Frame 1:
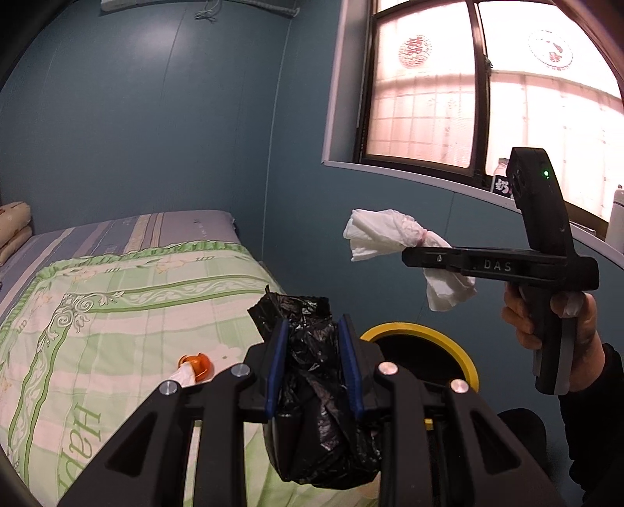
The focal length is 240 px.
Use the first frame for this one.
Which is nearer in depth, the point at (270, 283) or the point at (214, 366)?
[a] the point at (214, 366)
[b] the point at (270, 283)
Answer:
a
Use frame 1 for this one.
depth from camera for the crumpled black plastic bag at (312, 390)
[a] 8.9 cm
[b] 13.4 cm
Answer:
a
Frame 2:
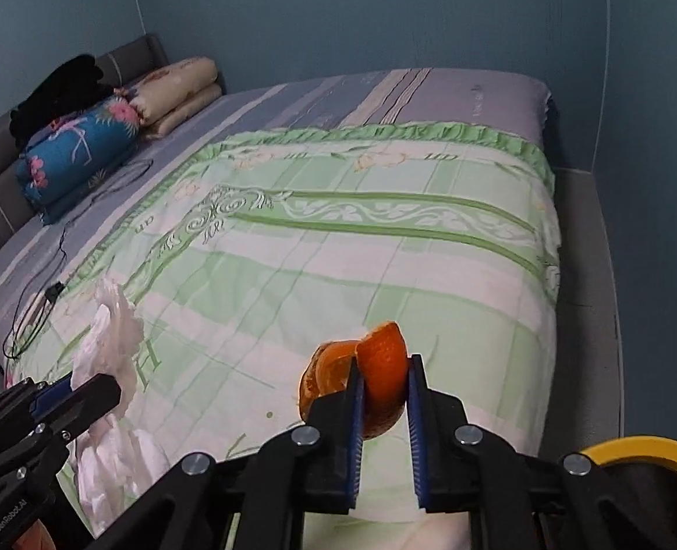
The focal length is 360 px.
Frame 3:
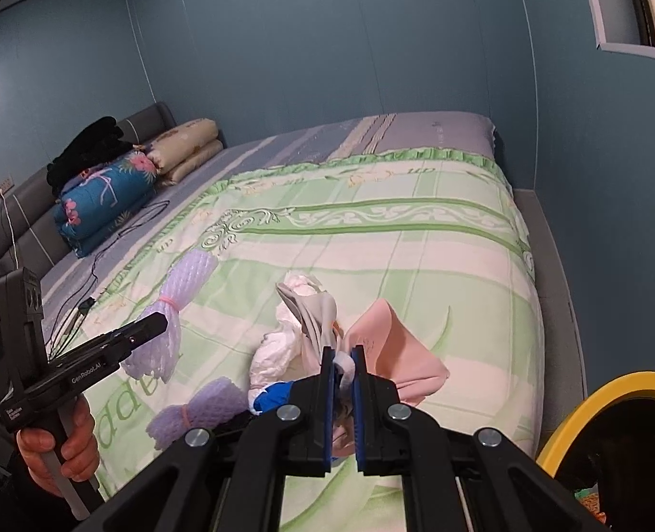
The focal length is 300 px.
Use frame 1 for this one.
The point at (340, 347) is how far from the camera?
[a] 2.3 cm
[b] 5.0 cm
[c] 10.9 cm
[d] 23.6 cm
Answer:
c
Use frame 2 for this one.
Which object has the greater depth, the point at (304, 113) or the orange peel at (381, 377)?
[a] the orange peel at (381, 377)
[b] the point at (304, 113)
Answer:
b
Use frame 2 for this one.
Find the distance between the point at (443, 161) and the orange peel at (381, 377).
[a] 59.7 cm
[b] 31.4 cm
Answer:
a
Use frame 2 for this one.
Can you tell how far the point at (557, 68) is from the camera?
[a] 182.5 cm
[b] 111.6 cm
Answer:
b
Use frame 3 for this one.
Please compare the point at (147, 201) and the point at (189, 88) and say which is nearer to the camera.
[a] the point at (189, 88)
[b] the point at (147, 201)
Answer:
b
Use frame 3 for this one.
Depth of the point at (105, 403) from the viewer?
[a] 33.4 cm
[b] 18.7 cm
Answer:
a
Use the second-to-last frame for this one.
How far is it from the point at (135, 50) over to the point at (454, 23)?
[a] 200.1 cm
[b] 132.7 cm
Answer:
a
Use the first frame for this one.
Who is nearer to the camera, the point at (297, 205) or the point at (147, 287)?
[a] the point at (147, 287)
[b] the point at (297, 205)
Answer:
a
